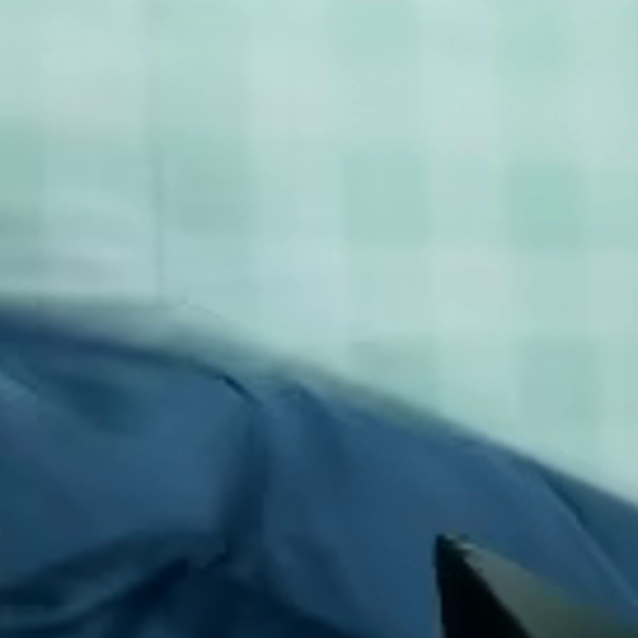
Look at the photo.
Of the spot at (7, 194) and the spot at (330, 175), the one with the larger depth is the spot at (330, 175).
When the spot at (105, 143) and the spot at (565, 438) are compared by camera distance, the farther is the spot at (565, 438).
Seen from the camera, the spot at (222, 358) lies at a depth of three hundred ninety-eight millimetres.
